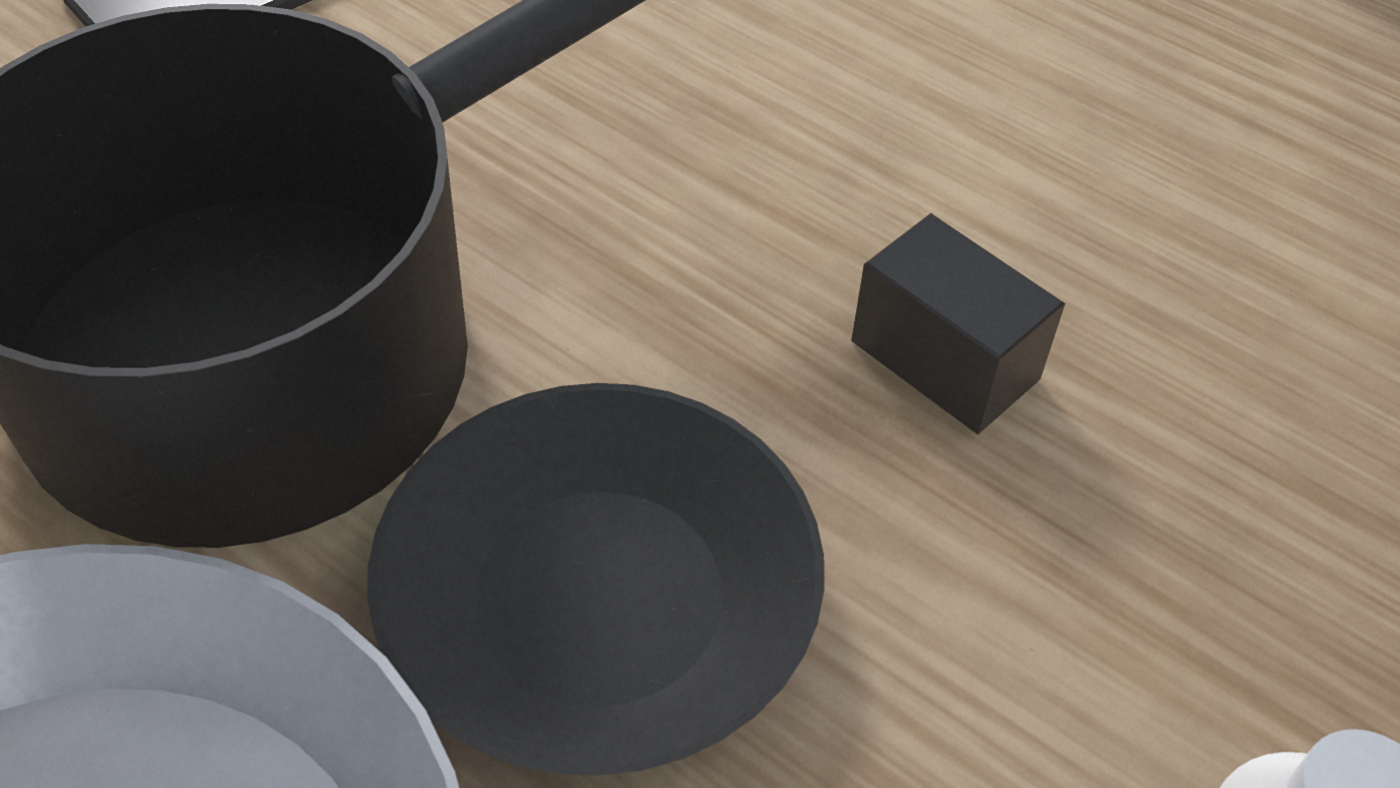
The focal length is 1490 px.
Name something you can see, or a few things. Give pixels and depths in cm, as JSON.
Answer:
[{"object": "plate", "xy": [596, 578], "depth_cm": 49.3}, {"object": "pot", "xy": [235, 244], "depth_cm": 58.2}]

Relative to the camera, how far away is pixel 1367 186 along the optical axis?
62.4 centimetres

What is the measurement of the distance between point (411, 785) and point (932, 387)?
9.23 inches

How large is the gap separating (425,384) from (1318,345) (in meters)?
0.335

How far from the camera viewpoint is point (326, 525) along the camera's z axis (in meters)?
0.508

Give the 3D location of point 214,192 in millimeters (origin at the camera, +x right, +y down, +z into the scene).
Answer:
(-192, -80, 590)

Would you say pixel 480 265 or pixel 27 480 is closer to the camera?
pixel 27 480

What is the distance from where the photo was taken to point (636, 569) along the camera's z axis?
49.5cm

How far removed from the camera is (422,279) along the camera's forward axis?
474 millimetres

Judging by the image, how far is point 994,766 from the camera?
18.10 inches

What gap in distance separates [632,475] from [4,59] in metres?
0.357

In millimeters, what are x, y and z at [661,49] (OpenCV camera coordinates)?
(-17, -154, 668)

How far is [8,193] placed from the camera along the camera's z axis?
524 mm

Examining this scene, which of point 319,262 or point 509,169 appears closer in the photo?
point 319,262

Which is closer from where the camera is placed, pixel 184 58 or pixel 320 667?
pixel 320 667

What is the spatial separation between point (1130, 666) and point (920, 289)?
145 mm

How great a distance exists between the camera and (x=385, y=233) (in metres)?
0.587

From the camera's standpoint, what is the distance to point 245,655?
0.452 meters
